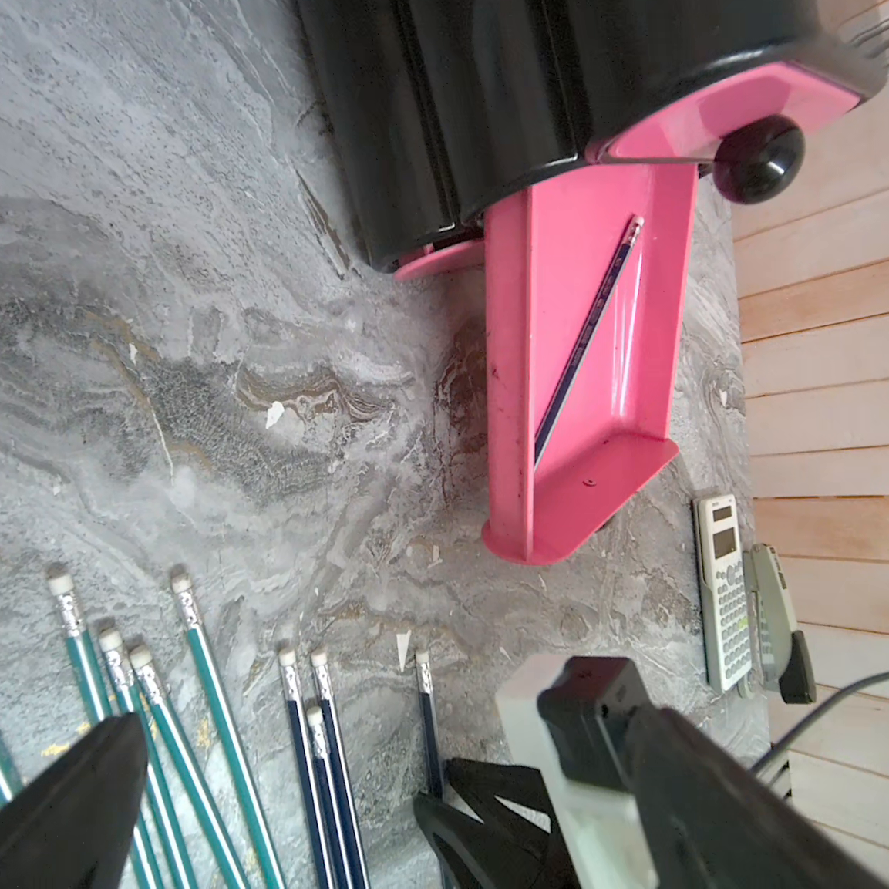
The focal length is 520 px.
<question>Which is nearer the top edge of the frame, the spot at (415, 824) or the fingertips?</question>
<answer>The fingertips.</answer>
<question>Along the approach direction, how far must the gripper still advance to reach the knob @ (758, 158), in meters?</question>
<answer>Approximately 0.162 m.</answer>
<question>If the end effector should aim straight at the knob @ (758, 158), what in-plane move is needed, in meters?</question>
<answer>0.144 m right, then 0.088 m up.</answer>
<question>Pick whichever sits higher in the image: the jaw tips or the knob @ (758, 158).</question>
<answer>The knob @ (758, 158).</answer>
